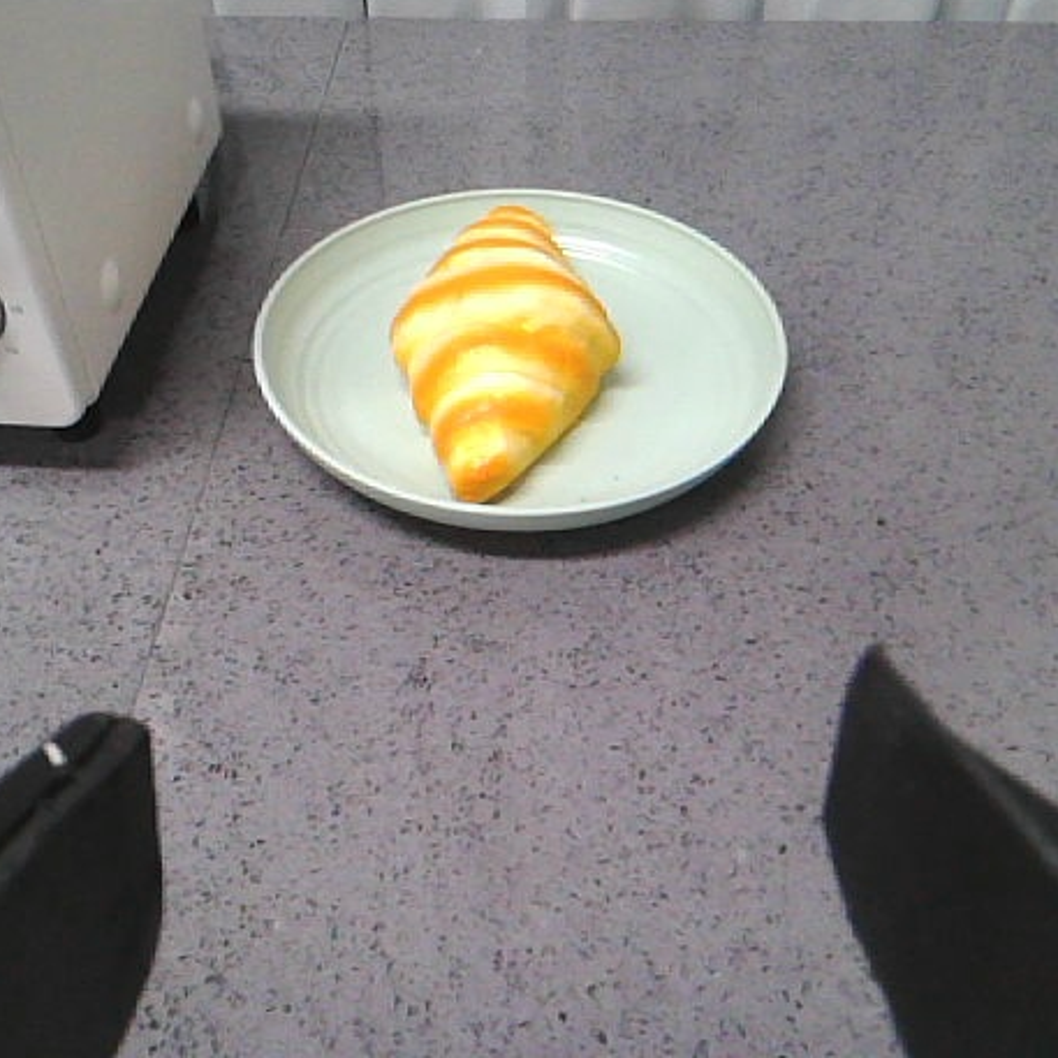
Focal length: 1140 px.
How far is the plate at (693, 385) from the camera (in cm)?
41.4
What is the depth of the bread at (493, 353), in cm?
40.5
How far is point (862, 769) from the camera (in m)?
0.105
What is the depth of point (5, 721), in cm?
33.8
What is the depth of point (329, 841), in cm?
30.9
